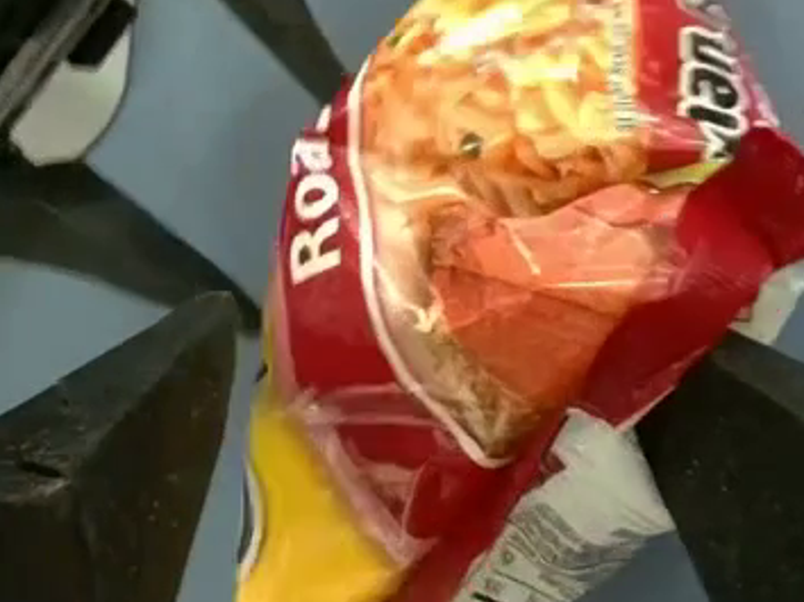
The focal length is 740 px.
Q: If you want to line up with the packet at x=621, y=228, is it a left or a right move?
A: right
